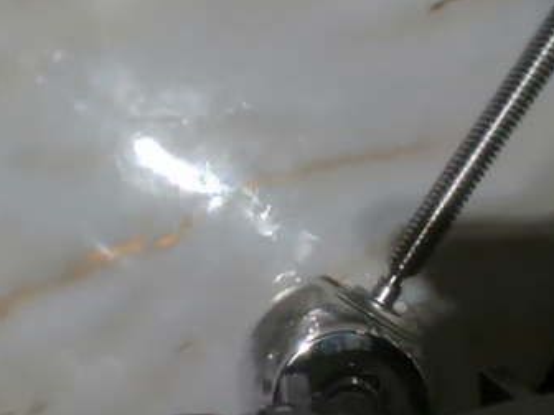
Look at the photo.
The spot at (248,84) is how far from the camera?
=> approx. 32.8cm
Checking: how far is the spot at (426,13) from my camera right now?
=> approx. 32.8cm
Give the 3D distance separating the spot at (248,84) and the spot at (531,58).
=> approx. 11.9cm
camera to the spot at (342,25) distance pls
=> approx. 32.8cm
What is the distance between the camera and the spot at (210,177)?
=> approx. 32.9cm
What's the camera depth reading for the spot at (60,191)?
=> approx. 32.9cm
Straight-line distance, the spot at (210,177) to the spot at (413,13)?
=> approx. 11.4cm
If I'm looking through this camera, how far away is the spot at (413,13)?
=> approx. 32.8cm
